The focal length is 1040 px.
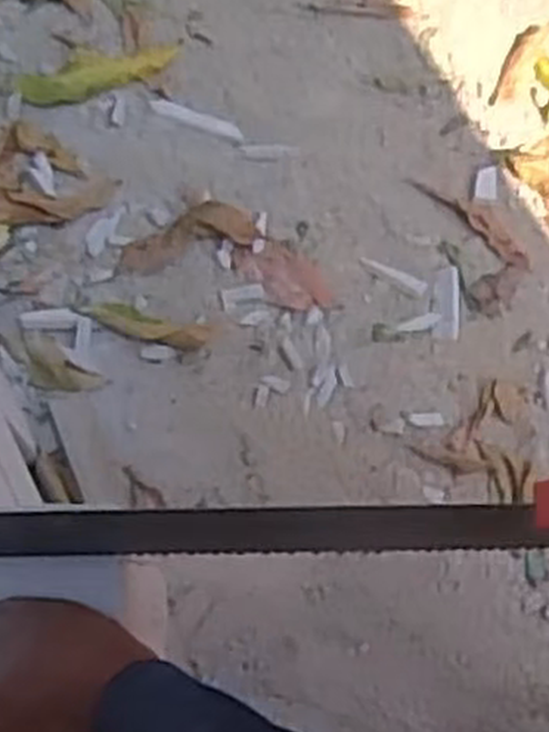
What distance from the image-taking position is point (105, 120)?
1.544 m

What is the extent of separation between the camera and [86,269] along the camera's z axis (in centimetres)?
142.3

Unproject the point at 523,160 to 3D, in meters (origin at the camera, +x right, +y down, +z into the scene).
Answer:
(0.361, -0.290, 1.561)

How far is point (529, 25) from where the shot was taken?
1.657 metres

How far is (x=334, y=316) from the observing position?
1.408 m

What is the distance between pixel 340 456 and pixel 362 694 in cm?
30.4

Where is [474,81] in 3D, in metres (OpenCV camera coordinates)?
(0.299, -0.415, 1.628)

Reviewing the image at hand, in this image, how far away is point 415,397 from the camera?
137.1 cm

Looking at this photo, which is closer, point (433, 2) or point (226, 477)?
point (226, 477)

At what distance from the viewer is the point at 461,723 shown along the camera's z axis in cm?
120.2

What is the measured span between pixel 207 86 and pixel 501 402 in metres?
0.624

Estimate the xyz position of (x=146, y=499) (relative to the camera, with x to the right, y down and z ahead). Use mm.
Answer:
(-158, 168, 1284)

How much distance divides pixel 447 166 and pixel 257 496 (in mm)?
575

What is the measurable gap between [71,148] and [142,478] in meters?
0.503

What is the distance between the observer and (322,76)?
1.606 m

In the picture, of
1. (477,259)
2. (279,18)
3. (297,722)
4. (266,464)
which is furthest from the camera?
(279,18)

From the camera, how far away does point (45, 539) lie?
488mm

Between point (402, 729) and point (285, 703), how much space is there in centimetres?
14.3

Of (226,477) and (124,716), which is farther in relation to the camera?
(226,477)

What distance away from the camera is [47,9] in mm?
1634

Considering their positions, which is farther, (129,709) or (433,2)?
(433,2)

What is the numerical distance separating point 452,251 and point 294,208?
0.743 feet

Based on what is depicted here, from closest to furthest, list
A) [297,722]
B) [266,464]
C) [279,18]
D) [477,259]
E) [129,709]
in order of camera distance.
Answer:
1. [129,709]
2. [297,722]
3. [266,464]
4. [477,259]
5. [279,18]
